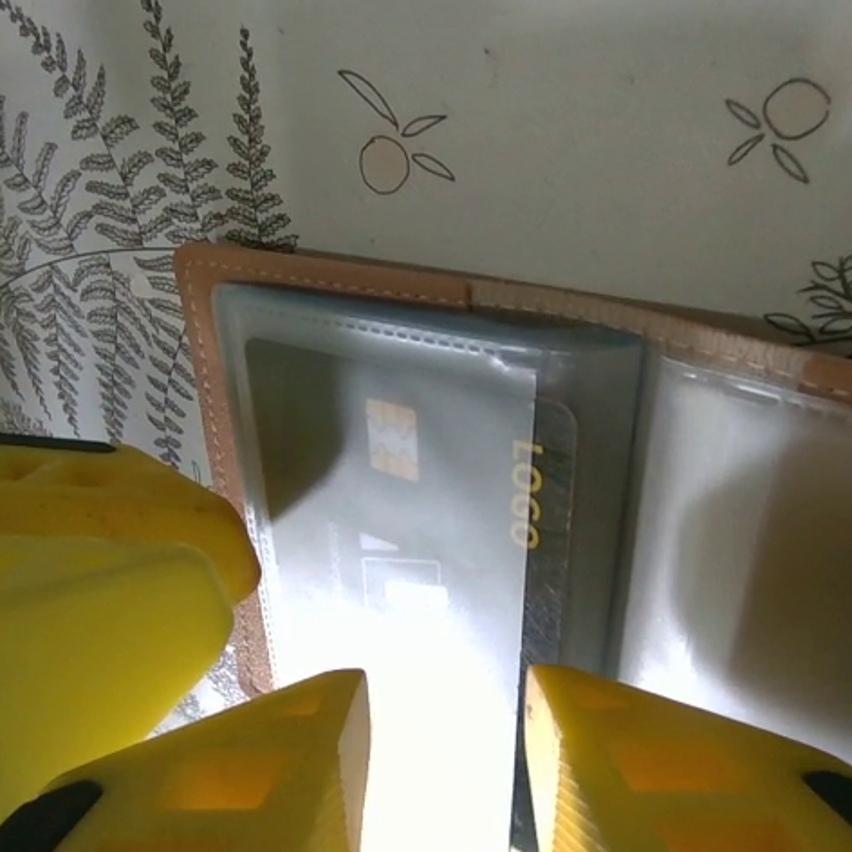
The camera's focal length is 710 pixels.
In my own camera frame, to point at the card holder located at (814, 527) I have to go up.
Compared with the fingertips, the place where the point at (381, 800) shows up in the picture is lower.
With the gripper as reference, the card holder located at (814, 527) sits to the right.
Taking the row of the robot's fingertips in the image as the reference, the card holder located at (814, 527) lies above it.
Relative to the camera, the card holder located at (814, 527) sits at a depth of 8 centimetres.
